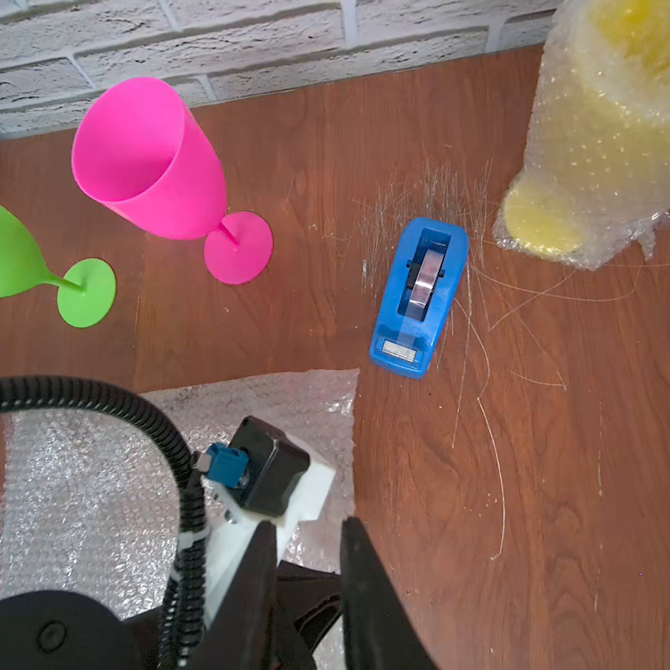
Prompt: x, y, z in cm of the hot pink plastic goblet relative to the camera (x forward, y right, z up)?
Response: [28.4, -12.5, 12.0]

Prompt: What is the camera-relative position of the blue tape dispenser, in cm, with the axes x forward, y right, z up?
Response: [30.5, 9.8, 6.0]

